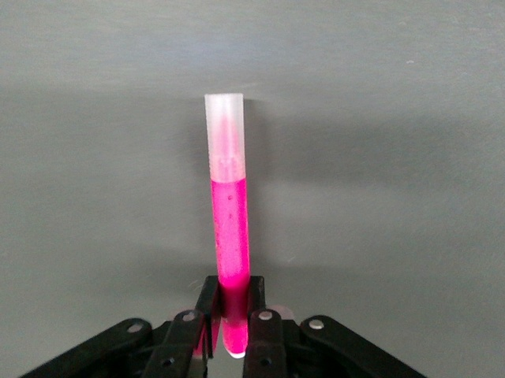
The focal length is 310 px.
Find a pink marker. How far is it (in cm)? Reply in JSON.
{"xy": [223, 108], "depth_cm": 12.0}
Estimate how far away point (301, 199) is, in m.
0.16
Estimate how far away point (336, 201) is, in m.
0.16
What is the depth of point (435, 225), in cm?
15.8
